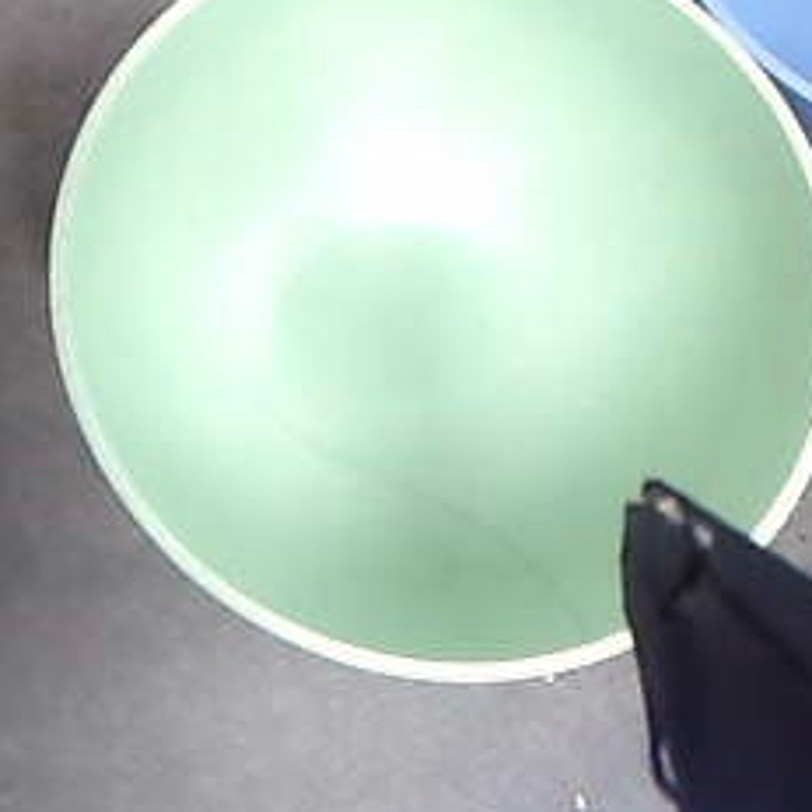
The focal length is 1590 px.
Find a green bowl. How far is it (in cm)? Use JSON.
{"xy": [449, 281], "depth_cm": 36.8}
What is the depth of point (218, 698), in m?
0.346
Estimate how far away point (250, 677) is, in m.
0.348
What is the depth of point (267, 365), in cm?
35.5
